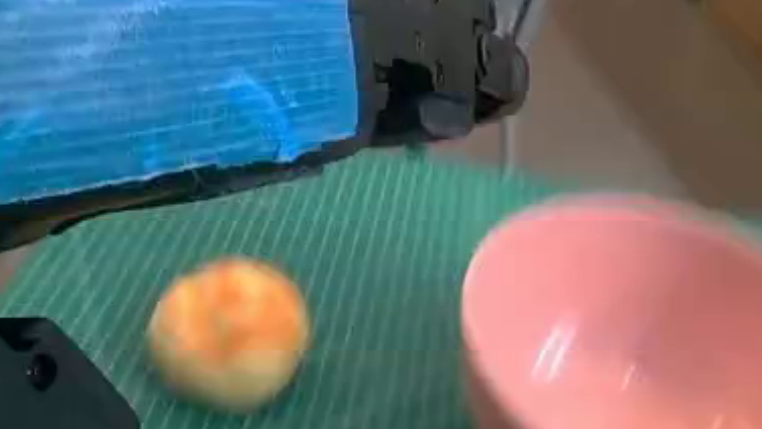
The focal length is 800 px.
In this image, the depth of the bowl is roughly 404 mm.
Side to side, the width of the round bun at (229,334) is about 75 mm.
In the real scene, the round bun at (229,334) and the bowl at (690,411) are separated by 236 mm, point to point.
